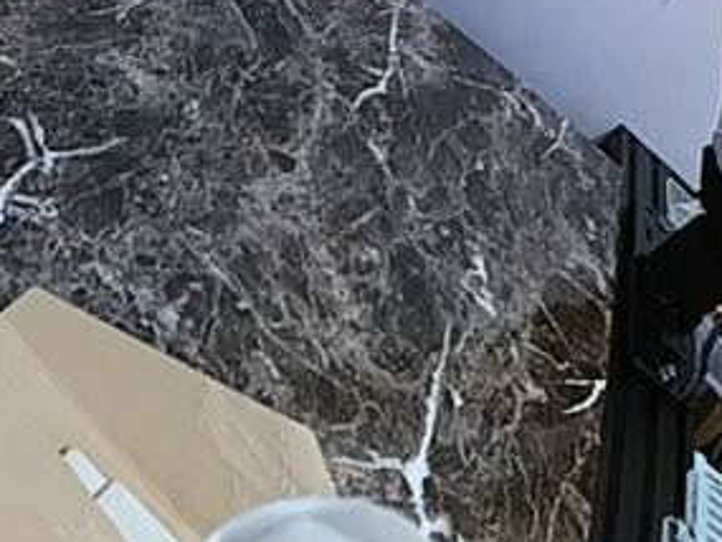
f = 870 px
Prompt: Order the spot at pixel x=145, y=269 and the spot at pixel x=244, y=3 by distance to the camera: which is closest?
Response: the spot at pixel x=145, y=269

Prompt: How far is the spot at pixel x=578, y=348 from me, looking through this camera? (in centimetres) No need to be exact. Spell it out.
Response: fifty-three centimetres

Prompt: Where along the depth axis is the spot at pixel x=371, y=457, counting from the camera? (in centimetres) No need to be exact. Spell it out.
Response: thirty-eight centimetres

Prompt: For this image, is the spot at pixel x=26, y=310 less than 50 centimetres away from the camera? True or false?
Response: true

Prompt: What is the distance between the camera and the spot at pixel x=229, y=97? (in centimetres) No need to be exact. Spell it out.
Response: forty-six centimetres

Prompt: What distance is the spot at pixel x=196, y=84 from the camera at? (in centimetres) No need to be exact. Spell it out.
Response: forty-five centimetres

